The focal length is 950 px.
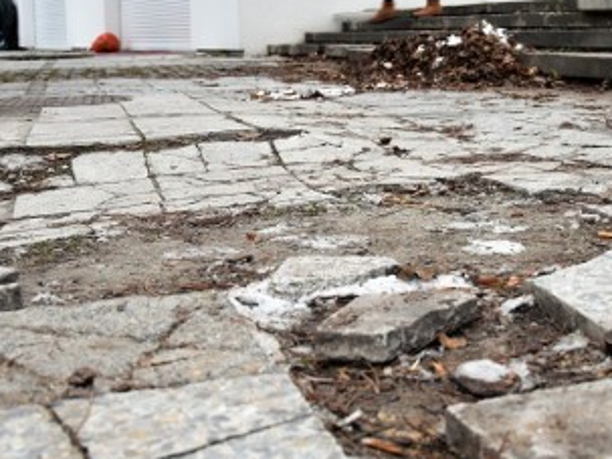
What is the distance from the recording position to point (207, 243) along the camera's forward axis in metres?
2.96

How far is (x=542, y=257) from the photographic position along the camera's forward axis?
257 cm

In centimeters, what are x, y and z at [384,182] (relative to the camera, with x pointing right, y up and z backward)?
(31, 18, -376)

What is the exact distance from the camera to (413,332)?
1.93m

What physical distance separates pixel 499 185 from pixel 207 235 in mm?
1186

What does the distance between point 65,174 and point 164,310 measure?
2.22 m

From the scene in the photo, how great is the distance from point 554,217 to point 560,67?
5425 mm

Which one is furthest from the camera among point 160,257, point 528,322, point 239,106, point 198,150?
point 239,106

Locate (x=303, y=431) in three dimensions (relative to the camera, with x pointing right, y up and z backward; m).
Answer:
(0.00, -0.32, -1.52)

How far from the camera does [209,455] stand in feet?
4.74

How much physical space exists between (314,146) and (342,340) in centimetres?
282

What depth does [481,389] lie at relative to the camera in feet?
5.65

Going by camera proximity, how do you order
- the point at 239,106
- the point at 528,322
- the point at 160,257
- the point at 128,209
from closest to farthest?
the point at 528,322 → the point at 160,257 → the point at 128,209 → the point at 239,106

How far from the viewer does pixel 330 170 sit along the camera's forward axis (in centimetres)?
408

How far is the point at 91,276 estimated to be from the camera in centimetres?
265

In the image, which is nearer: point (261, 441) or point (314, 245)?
point (261, 441)

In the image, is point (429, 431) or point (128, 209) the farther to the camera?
point (128, 209)

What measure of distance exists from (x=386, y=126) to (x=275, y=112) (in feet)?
3.03

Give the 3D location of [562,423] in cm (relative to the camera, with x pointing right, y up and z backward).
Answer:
(38, -29, -140)

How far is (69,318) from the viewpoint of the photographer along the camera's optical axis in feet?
7.11

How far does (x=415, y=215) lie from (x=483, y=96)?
429 centimetres

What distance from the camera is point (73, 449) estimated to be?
148cm
